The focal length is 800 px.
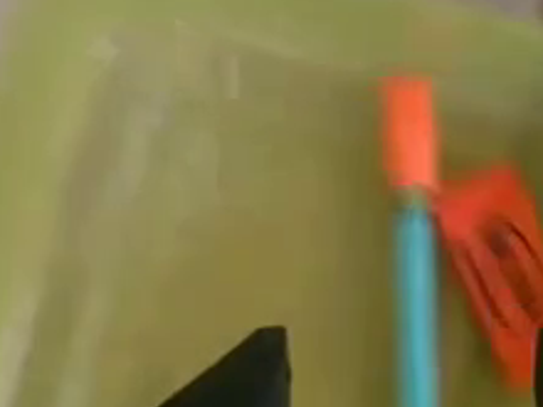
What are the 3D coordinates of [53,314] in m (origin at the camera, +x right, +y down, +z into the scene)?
(-0.049, 0.025, 0.187)

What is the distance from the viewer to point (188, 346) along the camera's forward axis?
0.184 meters

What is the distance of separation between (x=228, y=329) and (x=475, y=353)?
0.185 ft

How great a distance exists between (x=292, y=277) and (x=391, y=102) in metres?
0.045

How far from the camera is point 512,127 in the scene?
0.606ft

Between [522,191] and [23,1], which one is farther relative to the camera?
[23,1]

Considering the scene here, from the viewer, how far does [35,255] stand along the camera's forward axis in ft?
0.620

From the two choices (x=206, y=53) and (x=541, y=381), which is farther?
(x=206, y=53)

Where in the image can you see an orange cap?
(410, 136)

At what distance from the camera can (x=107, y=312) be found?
18.6 cm

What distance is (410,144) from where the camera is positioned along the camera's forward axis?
17.6 centimetres

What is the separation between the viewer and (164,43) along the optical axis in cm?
19.3

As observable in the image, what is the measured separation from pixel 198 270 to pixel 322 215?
31mm

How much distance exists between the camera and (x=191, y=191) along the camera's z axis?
0.188m

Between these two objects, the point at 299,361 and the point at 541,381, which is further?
the point at 299,361

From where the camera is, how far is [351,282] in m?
0.184

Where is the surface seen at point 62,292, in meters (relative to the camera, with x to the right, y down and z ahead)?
(-0.047, 0.020, 0.188)
